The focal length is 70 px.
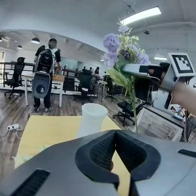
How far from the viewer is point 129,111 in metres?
1.790

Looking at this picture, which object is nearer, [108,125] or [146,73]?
[146,73]

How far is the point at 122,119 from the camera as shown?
2246mm

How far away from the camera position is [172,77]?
3.62 inches

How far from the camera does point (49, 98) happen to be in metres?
1.673

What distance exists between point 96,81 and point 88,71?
829mm

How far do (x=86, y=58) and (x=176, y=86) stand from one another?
21.652ft

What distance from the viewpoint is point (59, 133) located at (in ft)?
1.303

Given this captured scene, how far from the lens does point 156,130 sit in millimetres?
1784

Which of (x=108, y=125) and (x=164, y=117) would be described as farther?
(x=164, y=117)

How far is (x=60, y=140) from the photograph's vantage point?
35.6 cm

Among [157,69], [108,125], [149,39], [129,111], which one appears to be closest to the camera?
[157,69]

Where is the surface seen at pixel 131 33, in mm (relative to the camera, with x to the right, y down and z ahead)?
(1572, -3401, 2574)

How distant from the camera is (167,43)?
6.219ft

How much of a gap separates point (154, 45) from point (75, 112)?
16.572ft

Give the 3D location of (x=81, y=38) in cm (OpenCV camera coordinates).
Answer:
(-83.0, -246.7, 247.3)

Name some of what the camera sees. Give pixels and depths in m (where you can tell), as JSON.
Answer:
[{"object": "person", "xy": [52, 44]}, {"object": "vase", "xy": [92, 120], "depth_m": 0.202}]

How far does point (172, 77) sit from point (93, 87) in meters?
2.835
